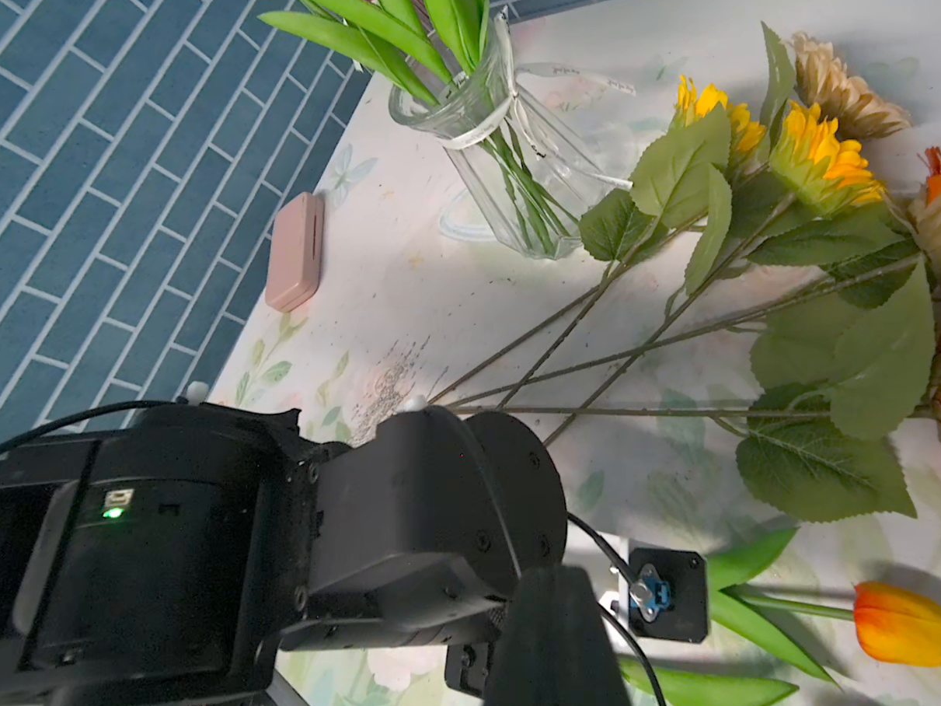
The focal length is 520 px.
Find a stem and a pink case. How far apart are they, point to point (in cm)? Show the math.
Stem: at (806, 295), depth: about 33.6 cm
Pink case: at (293, 278), depth: about 65.1 cm
Gap in the image plane: about 47.8 cm
Depth gap = 65.1 - 33.6 = 31.5 cm
Total distance = sqrt(gap in the image plane^2 + depth gap^2) = sqrt(47.8^2 + 31.5^2) = 57.2 cm
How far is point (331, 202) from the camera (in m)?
0.74
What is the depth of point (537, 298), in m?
0.47
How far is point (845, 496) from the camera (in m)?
0.28
